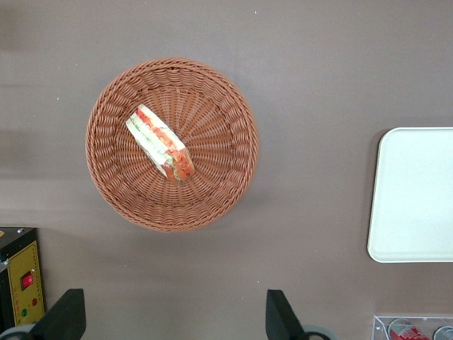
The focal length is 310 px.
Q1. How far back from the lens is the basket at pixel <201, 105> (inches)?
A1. The depth is 21.6 in.

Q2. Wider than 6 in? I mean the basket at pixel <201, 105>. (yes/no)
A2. Yes

